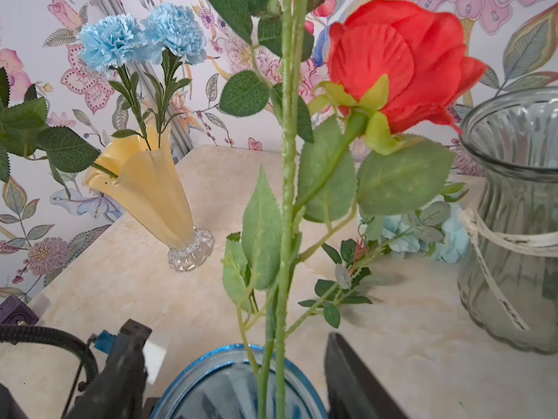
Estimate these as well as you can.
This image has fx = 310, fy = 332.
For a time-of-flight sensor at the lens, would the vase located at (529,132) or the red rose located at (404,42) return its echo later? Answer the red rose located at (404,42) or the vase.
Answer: the vase
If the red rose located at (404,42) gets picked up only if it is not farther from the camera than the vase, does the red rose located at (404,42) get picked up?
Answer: yes
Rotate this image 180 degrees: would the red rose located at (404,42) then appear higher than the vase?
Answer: no
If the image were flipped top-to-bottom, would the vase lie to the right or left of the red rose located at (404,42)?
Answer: right
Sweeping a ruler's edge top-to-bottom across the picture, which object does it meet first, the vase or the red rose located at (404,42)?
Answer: the red rose
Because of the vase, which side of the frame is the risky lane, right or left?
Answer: right
